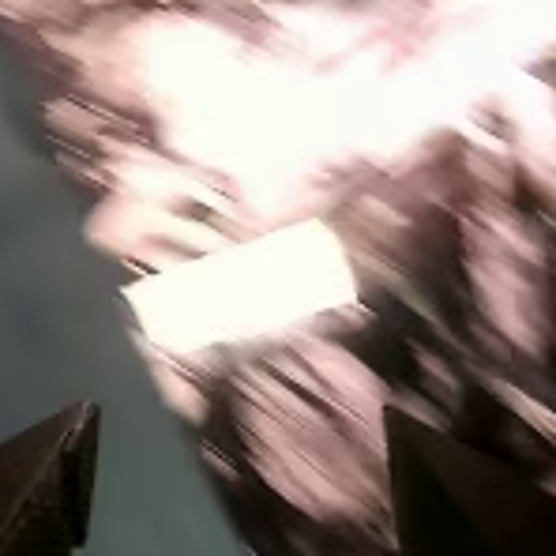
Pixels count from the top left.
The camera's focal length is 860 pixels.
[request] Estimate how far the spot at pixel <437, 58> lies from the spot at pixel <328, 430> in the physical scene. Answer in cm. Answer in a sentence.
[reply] The spot at pixel <437, 58> lies at a distance from the spot at pixel <328, 430> of about 13.8 cm.
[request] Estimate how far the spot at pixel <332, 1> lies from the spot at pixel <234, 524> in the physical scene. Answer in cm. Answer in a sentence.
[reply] The spot at pixel <332, 1> lies at a distance from the spot at pixel <234, 524> of about 20.3 cm.
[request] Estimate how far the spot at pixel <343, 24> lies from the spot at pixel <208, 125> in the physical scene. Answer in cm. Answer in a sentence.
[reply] The spot at pixel <343, 24> lies at a distance from the spot at pixel <208, 125> of about 5.7 cm.
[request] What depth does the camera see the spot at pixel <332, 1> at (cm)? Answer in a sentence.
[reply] In this image, the depth of the spot at pixel <332, 1> is roughly 28.0 cm.
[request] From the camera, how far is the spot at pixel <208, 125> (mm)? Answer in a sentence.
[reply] The camera sees the spot at pixel <208, 125> at a depth of 302 mm.
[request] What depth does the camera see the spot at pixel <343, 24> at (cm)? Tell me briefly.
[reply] The spot at pixel <343, 24> sits 28.1 cm from the camera.
